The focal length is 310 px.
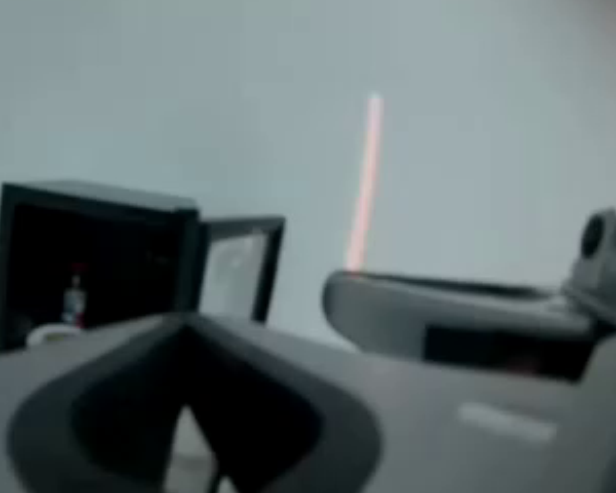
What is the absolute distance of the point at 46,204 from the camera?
396 mm

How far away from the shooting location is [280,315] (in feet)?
3.176

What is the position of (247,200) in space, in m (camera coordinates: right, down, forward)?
(-0.163, -0.126, 0.856)

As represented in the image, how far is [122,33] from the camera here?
616 mm

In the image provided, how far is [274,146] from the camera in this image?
2.777 ft

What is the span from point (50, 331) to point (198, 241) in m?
0.474

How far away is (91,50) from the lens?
1.950ft

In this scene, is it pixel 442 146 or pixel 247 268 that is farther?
pixel 442 146

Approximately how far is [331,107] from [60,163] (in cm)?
81.7

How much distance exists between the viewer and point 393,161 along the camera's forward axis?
98.2 centimetres

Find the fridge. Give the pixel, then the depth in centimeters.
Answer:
(89, 253), 69.5 centimeters

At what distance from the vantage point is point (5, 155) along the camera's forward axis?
57.3cm

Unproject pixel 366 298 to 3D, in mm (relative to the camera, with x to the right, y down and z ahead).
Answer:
(25, 23, 145)

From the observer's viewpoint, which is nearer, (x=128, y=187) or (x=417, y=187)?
(x=128, y=187)

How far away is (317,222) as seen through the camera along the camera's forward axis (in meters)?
0.939

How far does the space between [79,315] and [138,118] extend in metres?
0.579

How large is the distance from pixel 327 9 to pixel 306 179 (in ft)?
1.764
